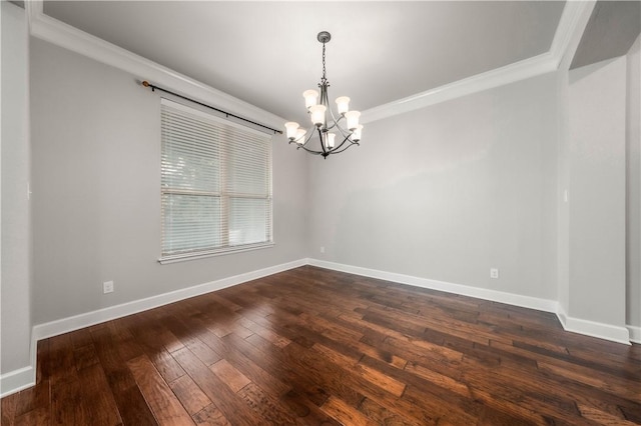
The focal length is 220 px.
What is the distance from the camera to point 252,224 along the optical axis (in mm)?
3695

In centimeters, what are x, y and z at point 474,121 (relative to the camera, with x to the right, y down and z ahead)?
(198, -118, 289)

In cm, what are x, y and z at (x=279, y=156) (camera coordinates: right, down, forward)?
(-73, -102, 405)

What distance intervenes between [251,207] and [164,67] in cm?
205

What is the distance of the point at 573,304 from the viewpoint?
2.09 metres

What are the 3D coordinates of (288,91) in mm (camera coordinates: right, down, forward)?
(-441, -1700, 3129)

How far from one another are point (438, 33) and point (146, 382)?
143 inches

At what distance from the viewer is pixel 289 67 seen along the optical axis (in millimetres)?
2617

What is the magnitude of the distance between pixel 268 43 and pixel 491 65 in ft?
8.26

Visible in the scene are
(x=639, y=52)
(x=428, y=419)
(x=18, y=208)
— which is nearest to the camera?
(x=428, y=419)

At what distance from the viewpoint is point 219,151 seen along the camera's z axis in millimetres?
3195

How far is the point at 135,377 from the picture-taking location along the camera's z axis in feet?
4.88

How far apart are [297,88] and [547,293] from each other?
12.7 feet

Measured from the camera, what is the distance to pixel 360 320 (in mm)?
2271

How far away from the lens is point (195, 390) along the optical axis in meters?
1.38

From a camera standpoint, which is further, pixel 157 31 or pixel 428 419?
pixel 157 31

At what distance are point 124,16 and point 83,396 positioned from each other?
2872 millimetres

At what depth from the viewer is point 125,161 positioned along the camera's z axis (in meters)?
2.38

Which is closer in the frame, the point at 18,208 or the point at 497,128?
the point at 18,208

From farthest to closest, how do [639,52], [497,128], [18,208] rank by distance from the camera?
[497,128], [639,52], [18,208]

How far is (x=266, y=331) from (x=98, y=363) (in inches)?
47.2

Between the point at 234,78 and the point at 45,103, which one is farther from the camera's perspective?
the point at 234,78

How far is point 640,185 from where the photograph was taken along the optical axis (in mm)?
1903
